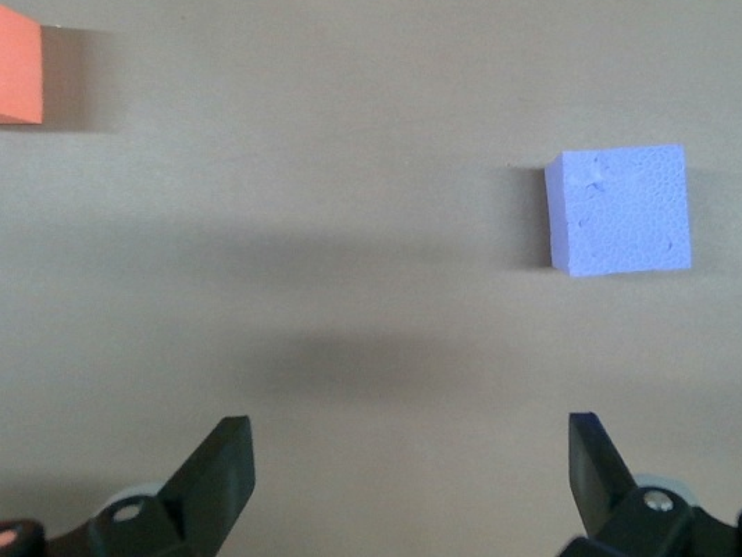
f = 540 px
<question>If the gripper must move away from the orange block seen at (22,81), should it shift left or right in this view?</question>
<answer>right</answer>
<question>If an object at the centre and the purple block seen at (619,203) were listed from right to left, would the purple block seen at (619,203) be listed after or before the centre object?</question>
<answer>before</answer>
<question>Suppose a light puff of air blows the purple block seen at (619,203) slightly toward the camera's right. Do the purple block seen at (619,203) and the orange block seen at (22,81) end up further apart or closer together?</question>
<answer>further apart</answer>
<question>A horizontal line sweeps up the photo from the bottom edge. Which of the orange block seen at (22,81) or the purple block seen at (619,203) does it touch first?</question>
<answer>the purple block</answer>
